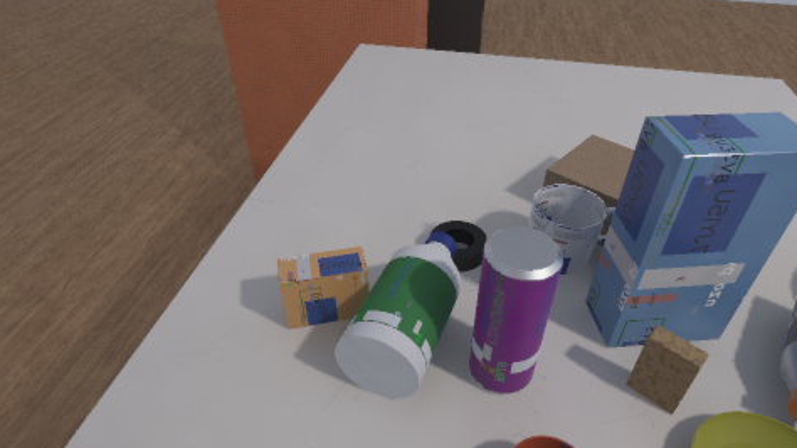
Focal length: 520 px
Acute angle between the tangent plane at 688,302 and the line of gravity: 0 degrees
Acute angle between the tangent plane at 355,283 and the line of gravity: 0 degrees
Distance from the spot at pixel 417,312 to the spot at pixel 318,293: 9.7 cm
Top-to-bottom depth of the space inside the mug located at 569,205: 6.1 cm
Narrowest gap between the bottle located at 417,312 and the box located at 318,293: 0.5 cm
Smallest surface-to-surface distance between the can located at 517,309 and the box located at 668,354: 7.5 cm
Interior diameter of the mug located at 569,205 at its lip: 6.9 cm
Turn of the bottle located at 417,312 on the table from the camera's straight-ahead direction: 23 degrees
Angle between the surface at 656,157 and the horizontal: 90 degrees
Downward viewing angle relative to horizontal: 38 degrees
